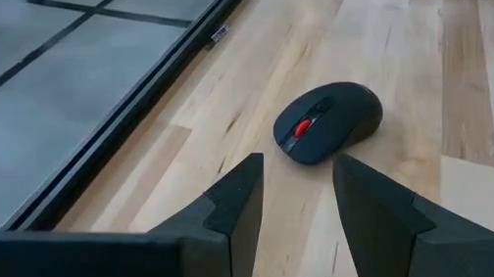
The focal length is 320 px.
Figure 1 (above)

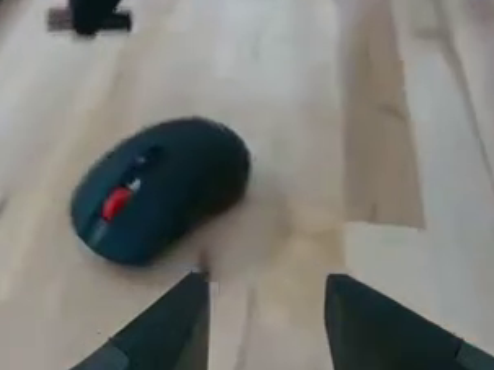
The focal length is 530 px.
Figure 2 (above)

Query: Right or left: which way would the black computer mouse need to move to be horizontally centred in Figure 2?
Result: Right
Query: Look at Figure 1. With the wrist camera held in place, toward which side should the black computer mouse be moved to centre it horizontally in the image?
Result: Left
